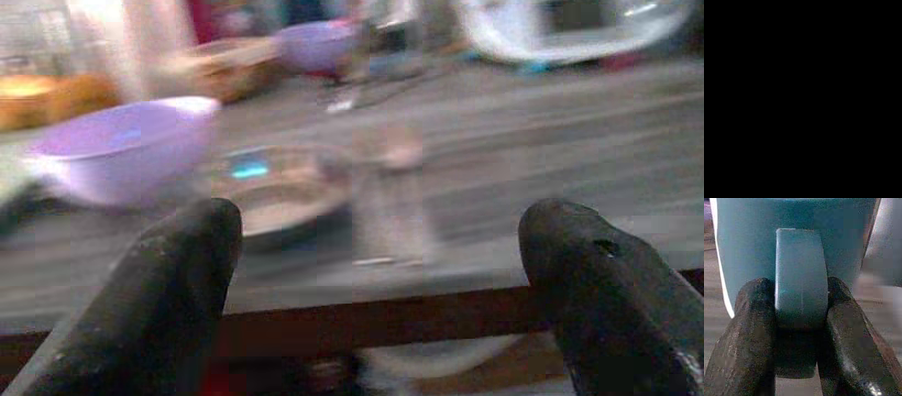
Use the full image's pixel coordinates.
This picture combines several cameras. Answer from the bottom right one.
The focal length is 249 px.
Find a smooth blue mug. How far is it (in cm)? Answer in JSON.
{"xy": [796, 229], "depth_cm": 8.4}
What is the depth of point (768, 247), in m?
0.090
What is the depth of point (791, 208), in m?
0.080
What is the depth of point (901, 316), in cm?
34.8
